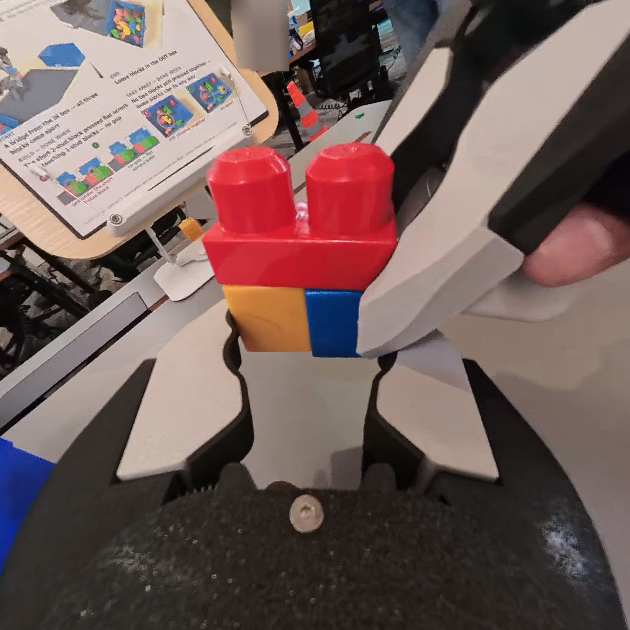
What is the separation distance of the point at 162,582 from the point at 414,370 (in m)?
0.072

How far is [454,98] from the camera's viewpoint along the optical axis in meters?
0.089

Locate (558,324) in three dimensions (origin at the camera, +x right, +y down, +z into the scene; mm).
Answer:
(163, 6, 188)

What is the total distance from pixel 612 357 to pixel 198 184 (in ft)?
1.368

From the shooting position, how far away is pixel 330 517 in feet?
0.158

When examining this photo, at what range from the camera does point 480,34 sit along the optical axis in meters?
0.083

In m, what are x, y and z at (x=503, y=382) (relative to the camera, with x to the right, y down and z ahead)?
(0.119, 0.043, 0.177)

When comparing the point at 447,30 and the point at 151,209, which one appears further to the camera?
the point at 151,209

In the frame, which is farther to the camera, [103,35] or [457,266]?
[103,35]

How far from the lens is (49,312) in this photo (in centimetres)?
236.9

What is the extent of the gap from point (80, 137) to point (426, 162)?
1.263 feet

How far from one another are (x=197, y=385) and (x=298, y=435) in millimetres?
146

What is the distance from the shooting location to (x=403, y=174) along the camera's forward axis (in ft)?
0.349

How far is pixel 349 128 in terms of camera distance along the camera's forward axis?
634 millimetres

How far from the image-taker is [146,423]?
6.8 centimetres

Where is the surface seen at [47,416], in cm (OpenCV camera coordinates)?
(-34.1, 13.0, 34.9)

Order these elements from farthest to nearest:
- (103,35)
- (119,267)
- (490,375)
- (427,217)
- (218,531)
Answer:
(119,267) → (103,35) → (490,375) → (427,217) → (218,531)

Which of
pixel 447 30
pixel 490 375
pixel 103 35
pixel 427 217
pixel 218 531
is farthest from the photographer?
pixel 103 35

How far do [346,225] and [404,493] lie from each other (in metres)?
0.068

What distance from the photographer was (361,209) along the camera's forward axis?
0.080 m

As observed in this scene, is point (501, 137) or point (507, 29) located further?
point (507, 29)

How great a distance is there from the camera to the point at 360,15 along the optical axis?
2.168m

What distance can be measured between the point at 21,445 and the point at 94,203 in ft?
0.988
